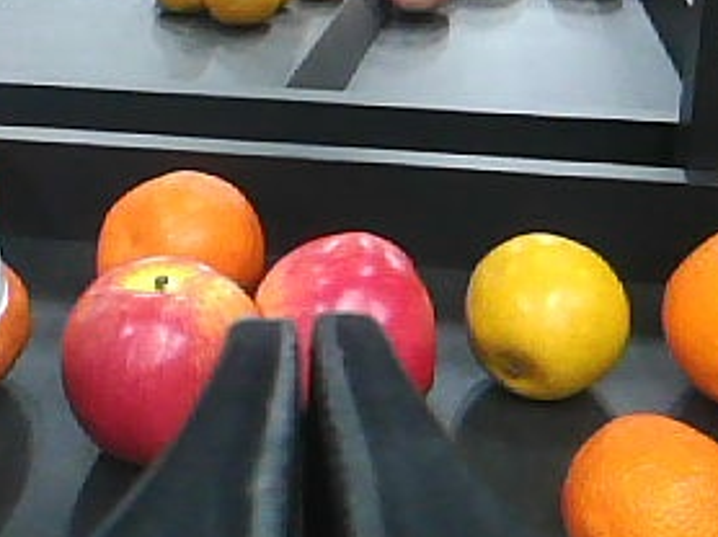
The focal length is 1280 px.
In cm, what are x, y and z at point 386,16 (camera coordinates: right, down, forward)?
(3.0, -26.6, 133.6)

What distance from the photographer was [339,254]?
623 millimetres

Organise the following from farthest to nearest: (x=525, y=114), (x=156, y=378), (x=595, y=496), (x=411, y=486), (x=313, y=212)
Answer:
(x=525, y=114) → (x=313, y=212) → (x=156, y=378) → (x=595, y=496) → (x=411, y=486)

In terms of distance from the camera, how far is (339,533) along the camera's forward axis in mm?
92

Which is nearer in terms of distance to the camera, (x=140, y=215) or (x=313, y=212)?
(x=140, y=215)

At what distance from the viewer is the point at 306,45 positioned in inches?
48.81

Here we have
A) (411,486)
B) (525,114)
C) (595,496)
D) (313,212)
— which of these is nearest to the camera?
(411,486)

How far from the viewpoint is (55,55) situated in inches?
46.64

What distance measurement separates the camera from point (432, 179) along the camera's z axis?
2.611 ft

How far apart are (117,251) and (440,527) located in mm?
620

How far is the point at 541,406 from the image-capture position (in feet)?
2.218

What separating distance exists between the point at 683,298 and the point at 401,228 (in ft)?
0.659

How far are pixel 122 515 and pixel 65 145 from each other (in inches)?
29.34

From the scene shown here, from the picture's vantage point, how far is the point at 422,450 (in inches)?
3.71

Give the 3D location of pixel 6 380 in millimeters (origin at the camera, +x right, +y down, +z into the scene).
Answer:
(-185, 58, 678)

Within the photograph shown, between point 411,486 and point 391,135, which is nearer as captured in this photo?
point 411,486

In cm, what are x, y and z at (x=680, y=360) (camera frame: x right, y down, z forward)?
(16.4, 4.6, 67.9)

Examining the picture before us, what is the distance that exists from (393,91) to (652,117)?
0.951 feet

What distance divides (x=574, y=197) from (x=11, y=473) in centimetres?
37.4

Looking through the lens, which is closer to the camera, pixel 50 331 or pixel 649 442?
pixel 649 442

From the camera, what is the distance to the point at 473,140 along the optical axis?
89.7cm

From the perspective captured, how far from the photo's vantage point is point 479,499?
0.089 m

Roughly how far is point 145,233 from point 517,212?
0.799 ft
